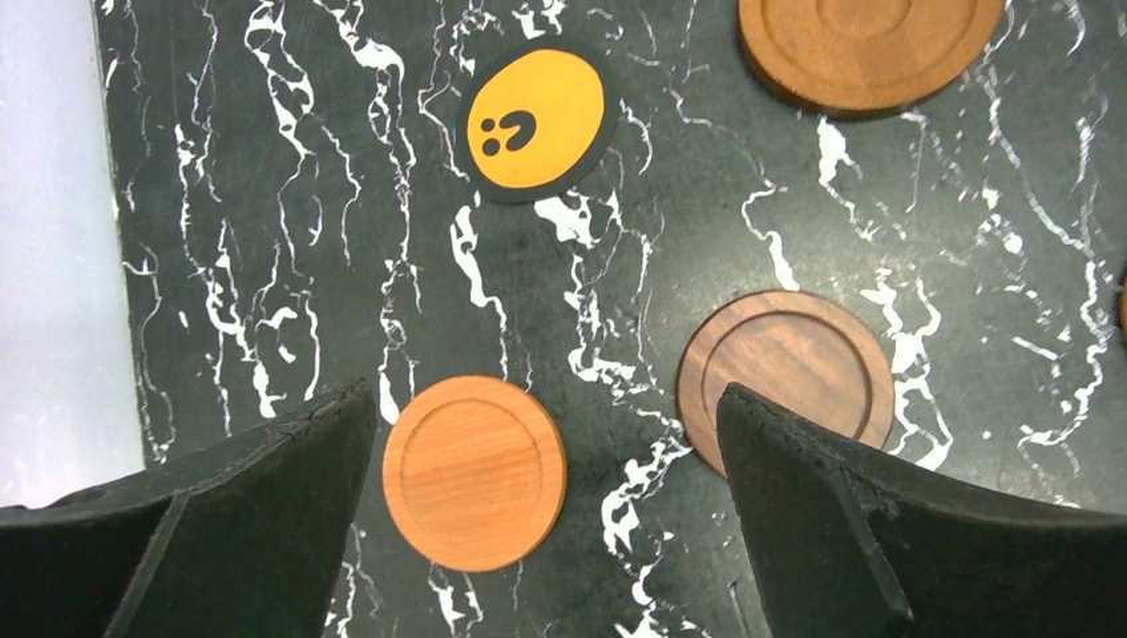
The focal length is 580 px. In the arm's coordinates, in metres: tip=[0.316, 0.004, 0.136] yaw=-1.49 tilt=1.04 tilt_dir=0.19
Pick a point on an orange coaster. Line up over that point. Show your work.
Orange coaster: pixel (475, 465)
Spot straight below the gripper: (593, 401)
Gap right in the image ≈ -0.056 m
Gap up in the image ≈ -0.030 m
Image right, in the arm's axes = (cos(yaw), sin(yaw)) = (cos(-1.49), sin(-1.49)) = (0.081, -0.997)
Image up, in the arm's axes = (-sin(yaw), cos(yaw)) = (0.997, 0.081)
Move = gap right · image right + gap up · image up = -0.056 · (0.081, -0.997) + (-0.030) · (0.997, 0.081) = (-0.034, 0.053) m
Goal = tip + move = (0.316, 0.004) + (-0.034, 0.053) = (0.282, 0.057) m
Length of the move = √((-0.034)² + 0.053²) = 0.063 m
Lined up before the move (within 0.02 m)? 0.063 ≥ 0.02, so no
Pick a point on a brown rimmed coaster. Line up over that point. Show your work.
Brown rimmed coaster: pixel (784, 344)
Spot straight below the gripper: (593, 401)
Gap right in the image ≈ 0.084 m
Gap up in the image ≈ 0.024 m
Image right, in the arm's axes = (cos(yaw), sin(yaw)) = (cos(-1.49), sin(-1.49)) = (0.081, -0.997)
Image up, in the arm's axes = (-sin(yaw), cos(yaw)) = (0.997, 0.081)
Move = gap right · image right + gap up · image up = 0.084 · (0.081, -0.997) + 0.024 · (0.997, 0.081) = (0.031, -0.082) m
Goal = tip + move = (0.316, 0.004) + (0.031, -0.082) = (0.347, -0.078) m
Length of the move = √(0.031² + (-0.082)²) = 0.088 m
Lined up before the move (within 0.02 m)? 0.088 ≥ 0.02, so no
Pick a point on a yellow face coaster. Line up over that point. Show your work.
Yellow face coaster: pixel (537, 116)
Spot straight below the gripper: (593, 401)
Gap right in the image ≈ -0.027 m
Gap up in the image ≈ 0.143 m
Image right, in the arm's axes = (cos(yaw), sin(yaw)) = (cos(-1.49), sin(-1.49)) = (0.081, -0.997)
Image up, in the arm's axes = (-sin(yaw), cos(yaw)) = (0.997, 0.081)
Move = gap right · image right + gap up · image up = -0.027 · (0.081, -0.997) + 0.143 · (0.997, 0.081) = (0.140, 0.039) m
Goal = tip + move = (0.316, 0.004) + (0.140, 0.039) = (0.456, 0.043) m
Length of the move = √(0.140² + 0.039²) = 0.145 m
Lined up before the move (within 0.02 m)? 0.145 ≥ 0.02, so no
